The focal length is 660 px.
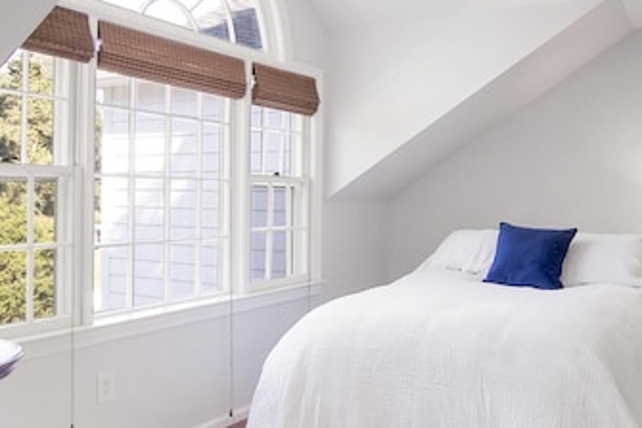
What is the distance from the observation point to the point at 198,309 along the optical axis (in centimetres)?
318

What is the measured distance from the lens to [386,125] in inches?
150

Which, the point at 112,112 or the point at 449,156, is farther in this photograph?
the point at 449,156

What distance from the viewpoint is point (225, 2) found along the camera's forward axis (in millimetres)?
3370

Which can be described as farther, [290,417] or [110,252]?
[110,252]

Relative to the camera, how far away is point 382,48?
3.85 meters

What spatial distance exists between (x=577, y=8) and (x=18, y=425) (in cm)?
304

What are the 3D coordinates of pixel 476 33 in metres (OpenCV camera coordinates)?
(0.85, -0.99, 3.53)

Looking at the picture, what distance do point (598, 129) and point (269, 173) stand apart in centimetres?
202

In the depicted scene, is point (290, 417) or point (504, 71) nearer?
point (290, 417)

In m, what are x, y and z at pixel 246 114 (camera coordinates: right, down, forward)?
(-0.37, -0.51, 3.41)

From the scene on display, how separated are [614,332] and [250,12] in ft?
7.90

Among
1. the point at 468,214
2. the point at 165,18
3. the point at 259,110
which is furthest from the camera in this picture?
the point at 468,214

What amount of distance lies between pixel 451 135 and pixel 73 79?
221cm

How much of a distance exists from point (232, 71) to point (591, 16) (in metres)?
1.85

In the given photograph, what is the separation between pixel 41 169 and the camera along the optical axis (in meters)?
2.60

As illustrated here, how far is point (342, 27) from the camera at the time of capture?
13.1ft

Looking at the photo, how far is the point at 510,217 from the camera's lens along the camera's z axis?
4.22m

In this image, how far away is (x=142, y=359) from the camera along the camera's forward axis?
2940mm

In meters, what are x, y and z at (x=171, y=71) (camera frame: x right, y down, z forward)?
(-0.63, -0.61, 2.95)

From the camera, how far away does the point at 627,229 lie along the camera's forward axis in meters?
3.81

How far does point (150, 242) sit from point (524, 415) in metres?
1.80

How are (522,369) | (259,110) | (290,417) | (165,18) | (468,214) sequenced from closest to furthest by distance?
1. (522,369)
2. (290,417)
3. (165,18)
4. (259,110)
5. (468,214)
